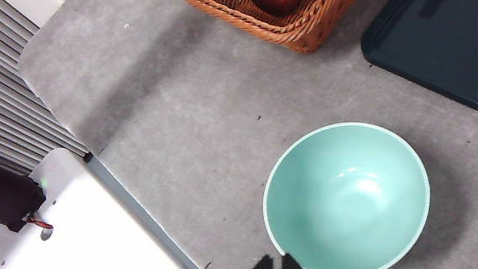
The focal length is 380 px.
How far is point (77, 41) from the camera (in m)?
0.594
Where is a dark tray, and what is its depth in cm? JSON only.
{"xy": [458, 33], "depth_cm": 34.6}
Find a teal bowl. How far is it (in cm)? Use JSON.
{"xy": [347, 197], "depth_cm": 32.9}
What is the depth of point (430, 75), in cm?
34.1
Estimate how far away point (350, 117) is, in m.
0.361
